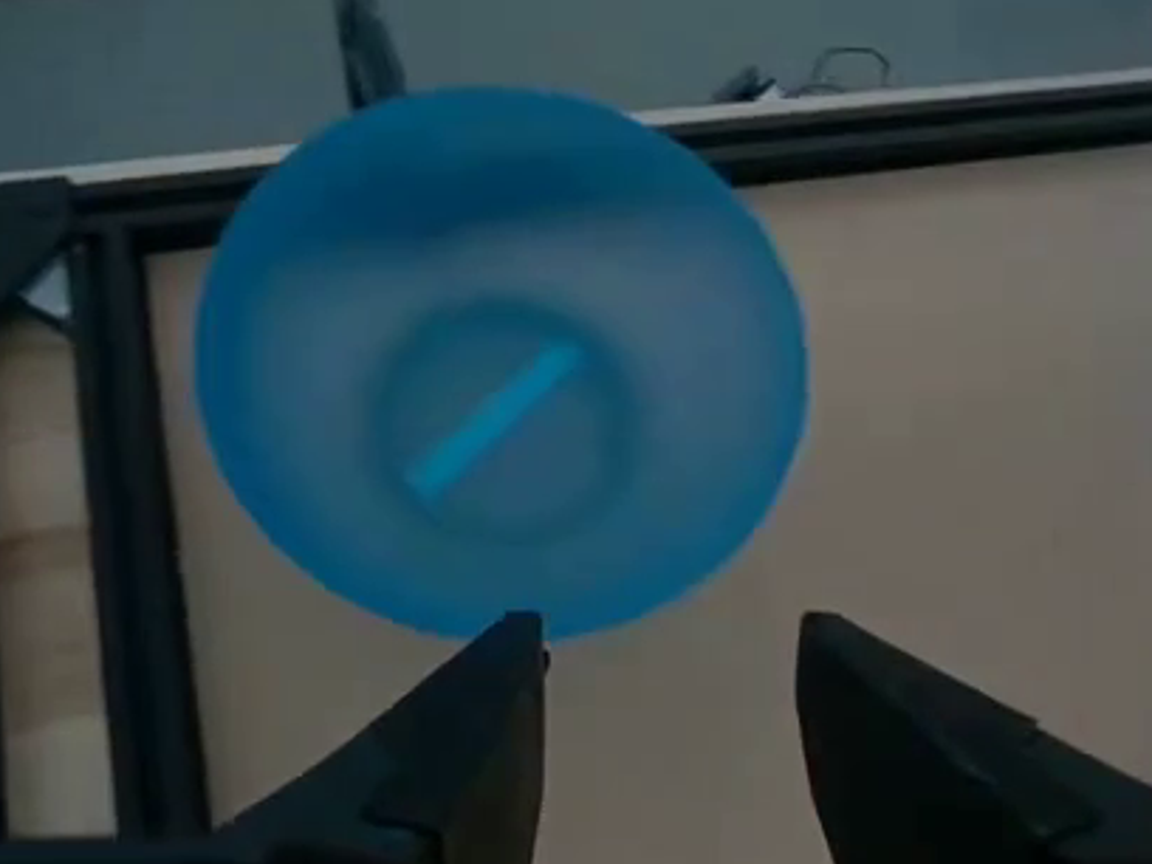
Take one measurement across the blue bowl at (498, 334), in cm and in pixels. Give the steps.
Physical span ≈ 18.2 cm
Opposite edges: (196, 362), (803, 362)
Apparent span = 803 - 196 = 607 px
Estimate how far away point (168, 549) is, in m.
0.289
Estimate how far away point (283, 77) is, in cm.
133.1
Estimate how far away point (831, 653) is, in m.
0.094
